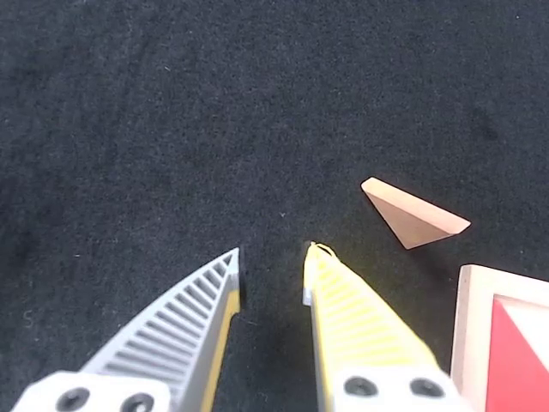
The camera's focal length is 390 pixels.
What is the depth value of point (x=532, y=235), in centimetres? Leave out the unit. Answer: 17.5
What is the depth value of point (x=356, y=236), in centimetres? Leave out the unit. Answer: 16.7
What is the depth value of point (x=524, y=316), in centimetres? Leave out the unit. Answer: 16.3
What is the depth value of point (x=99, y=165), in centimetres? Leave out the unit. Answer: 16.4
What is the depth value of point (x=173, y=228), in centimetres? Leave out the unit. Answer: 16.0
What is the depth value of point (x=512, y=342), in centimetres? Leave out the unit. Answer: 15.6
